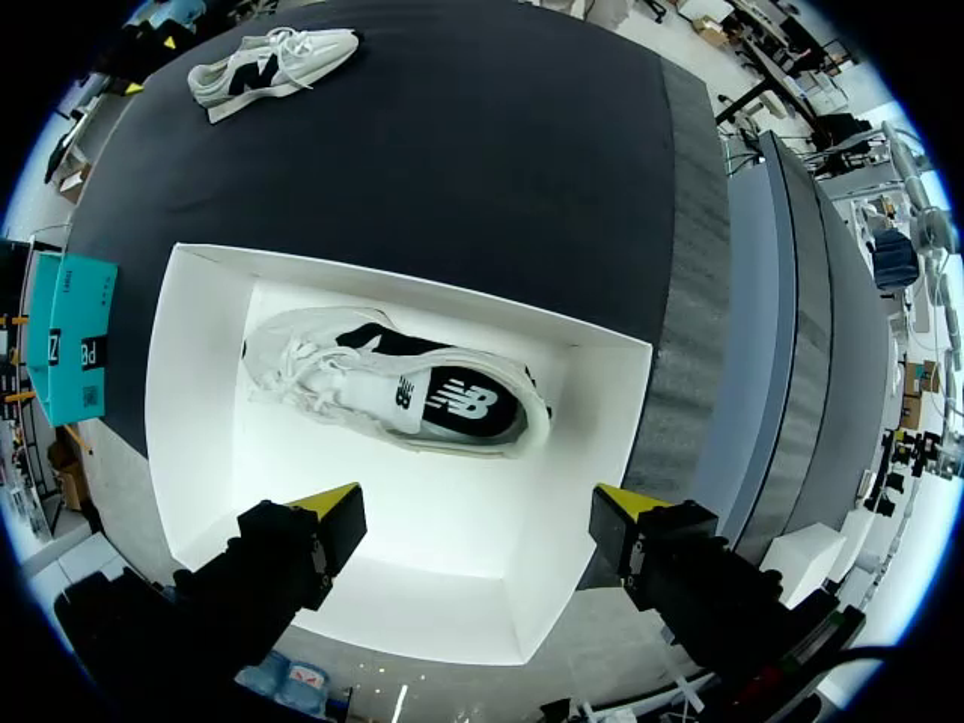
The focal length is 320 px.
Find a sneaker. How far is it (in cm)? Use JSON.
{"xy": [339, 362], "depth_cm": 22.5}
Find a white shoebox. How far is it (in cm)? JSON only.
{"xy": [467, 565], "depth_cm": 33.2}
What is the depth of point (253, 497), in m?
0.30
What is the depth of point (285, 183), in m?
0.29
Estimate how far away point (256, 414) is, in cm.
30.0
